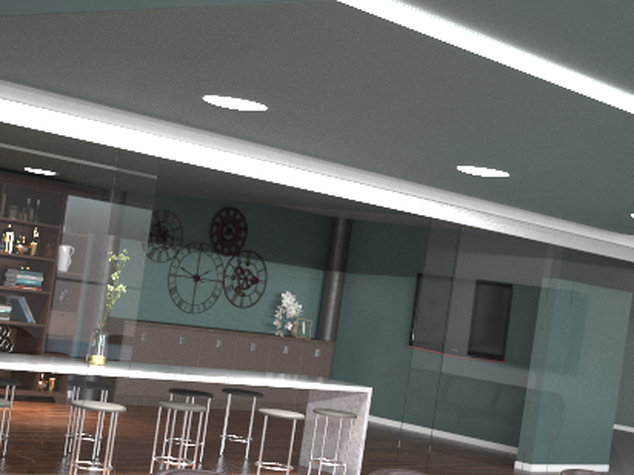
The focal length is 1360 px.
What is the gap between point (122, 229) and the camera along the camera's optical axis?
636 cm

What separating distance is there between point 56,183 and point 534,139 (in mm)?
2209

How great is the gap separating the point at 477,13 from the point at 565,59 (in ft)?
1.51

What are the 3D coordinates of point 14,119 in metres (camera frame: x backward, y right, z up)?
(-5.89, -1.27, 0.50)

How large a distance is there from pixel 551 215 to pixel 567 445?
5.50ft

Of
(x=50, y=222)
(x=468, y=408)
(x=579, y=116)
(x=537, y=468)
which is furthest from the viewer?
(x=537, y=468)

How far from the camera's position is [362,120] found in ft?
17.3

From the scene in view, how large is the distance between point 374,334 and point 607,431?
5.99 metres

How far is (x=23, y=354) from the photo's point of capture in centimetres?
603

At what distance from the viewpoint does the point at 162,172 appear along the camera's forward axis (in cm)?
979

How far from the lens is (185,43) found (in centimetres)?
412

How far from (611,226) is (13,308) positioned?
4.17 metres

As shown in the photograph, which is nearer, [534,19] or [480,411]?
[534,19]

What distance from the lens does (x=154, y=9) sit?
366 cm

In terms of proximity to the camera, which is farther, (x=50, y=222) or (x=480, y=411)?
(x=480, y=411)

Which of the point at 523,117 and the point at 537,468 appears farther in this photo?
the point at 537,468

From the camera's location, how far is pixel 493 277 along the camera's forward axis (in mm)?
8371

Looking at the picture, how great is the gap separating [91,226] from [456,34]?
3265 mm

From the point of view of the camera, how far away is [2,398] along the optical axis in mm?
5960

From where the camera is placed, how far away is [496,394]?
8486mm

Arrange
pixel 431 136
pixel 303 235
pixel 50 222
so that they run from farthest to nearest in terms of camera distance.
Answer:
pixel 303 235
pixel 50 222
pixel 431 136

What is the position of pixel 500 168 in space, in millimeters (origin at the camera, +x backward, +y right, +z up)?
(-6202, 839, 315)

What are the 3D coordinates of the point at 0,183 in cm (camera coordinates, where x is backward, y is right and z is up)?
(-589, -133, 22)
